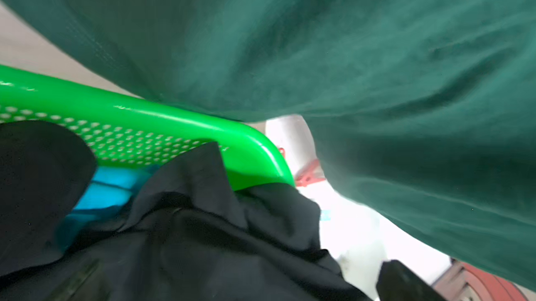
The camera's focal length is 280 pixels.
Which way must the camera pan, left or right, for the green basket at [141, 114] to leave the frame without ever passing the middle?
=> Right.
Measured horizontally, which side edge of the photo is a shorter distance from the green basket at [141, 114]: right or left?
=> Left.
